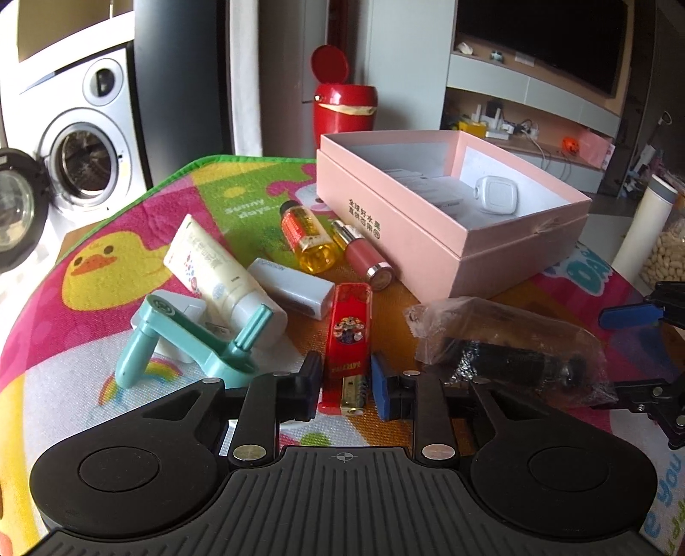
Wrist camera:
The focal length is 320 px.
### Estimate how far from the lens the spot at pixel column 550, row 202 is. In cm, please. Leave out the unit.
27.7

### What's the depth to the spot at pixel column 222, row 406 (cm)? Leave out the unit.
8.5

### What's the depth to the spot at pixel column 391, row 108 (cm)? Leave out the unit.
147.3

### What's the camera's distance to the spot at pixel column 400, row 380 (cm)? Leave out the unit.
10.7

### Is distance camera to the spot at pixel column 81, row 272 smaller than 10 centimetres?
No

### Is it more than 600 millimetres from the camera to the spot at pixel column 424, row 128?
Yes

